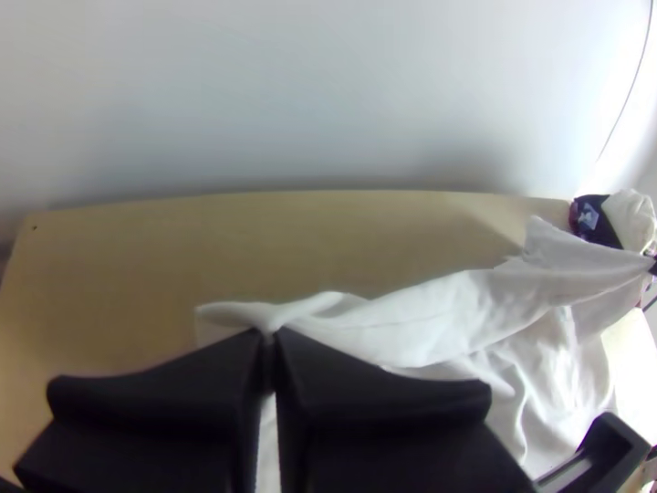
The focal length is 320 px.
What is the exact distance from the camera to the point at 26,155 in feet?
1.006

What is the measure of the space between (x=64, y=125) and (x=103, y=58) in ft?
0.401

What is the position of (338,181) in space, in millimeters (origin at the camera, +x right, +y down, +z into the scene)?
(19, -118, 568)

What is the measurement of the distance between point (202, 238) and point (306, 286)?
122mm

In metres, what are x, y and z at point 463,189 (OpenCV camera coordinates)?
(0.326, -0.134, 0.698)

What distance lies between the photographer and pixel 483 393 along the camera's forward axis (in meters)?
0.045

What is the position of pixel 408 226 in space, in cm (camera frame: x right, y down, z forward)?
(10.6, -2.6, 40.5)

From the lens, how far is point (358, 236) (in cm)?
37.1

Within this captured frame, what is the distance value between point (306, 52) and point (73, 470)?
0.458 metres

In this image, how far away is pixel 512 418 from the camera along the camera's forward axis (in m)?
0.257

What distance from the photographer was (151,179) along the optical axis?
0.437 m

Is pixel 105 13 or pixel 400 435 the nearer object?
pixel 400 435

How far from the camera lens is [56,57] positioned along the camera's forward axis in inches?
9.23

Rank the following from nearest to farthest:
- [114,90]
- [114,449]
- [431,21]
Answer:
[114,449] → [114,90] → [431,21]

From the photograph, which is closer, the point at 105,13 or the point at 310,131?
the point at 105,13

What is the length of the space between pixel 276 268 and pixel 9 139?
47.0 cm

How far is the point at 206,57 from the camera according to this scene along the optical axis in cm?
33.3

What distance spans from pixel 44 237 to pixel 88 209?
0.225 feet

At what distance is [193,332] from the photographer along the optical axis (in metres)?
0.248

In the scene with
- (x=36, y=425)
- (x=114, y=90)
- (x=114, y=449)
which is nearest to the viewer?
(x=114, y=449)

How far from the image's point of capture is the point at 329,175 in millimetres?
553

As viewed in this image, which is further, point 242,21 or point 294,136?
point 294,136

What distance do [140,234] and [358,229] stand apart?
252 mm
